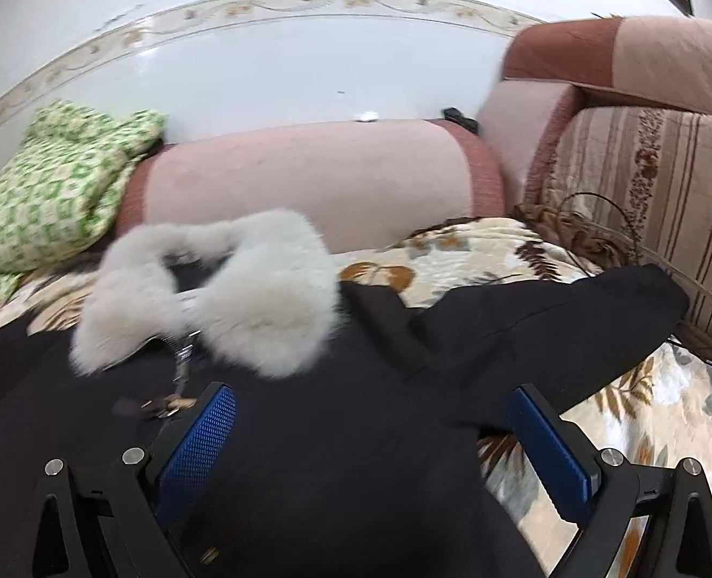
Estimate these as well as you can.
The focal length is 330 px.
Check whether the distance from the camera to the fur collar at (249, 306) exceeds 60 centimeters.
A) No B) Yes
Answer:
A
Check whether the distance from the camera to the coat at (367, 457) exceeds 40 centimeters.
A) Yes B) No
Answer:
B
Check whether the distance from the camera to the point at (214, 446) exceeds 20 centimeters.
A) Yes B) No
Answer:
B
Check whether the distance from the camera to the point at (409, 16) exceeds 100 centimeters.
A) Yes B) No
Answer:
B
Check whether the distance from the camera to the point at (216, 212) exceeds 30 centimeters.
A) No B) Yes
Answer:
B
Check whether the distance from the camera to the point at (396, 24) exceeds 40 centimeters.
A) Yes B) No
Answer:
A
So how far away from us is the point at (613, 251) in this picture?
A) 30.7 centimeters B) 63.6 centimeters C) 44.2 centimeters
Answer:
C
